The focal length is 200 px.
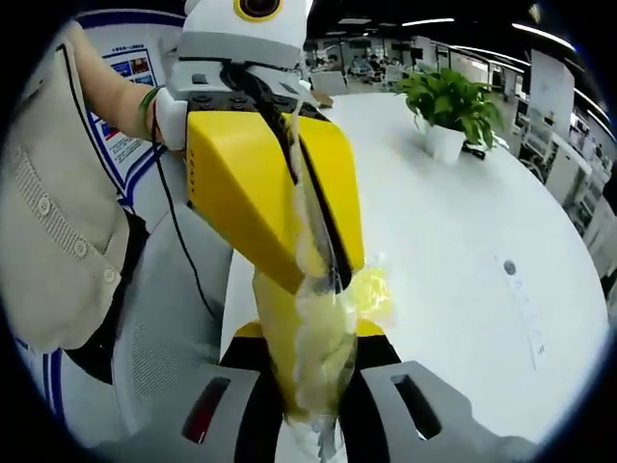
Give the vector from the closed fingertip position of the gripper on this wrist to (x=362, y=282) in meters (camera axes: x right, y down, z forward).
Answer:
(0.070, 0.028, 0.172)

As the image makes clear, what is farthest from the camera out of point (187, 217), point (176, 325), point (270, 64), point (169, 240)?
point (187, 217)

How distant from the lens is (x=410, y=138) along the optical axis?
713 millimetres

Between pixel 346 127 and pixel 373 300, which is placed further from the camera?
pixel 346 127

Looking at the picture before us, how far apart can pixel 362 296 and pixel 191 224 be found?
34.9cm

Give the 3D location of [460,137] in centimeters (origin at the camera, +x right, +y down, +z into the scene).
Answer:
(47.5, -28.7, 46.6)

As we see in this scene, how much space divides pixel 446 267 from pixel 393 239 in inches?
5.00

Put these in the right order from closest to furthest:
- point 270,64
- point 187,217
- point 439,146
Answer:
point 270,64 < point 187,217 < point 439,146

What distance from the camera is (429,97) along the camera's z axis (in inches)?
17.20

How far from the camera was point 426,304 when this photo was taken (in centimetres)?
28.8

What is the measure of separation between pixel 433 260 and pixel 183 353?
488mm

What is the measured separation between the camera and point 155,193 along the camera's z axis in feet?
4.353

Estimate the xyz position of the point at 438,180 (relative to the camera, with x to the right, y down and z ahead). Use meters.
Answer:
(0.377, -0.140, 0.503)

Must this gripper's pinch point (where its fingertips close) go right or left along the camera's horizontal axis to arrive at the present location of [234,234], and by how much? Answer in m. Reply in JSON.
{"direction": "left", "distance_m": 0.031}

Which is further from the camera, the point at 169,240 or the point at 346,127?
the point at 346,127

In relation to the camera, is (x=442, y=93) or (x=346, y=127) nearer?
(x=442, y=93)

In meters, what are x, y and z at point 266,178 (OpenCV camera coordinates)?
(-0.010, -0.012, 0.046)

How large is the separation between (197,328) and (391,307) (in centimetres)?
34.4

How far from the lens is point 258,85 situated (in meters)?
0.081

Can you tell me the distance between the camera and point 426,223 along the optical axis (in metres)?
0.407

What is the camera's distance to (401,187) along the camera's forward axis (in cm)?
50.4

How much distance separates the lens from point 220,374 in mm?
53

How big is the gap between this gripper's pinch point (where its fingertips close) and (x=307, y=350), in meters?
0.075

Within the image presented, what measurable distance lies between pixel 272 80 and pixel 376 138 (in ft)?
2.503

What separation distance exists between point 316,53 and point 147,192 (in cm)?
543.2

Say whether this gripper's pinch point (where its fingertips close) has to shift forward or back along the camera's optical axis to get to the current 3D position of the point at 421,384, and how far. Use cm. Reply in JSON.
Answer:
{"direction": "back", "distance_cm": 8.5}

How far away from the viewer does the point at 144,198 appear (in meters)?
1.207
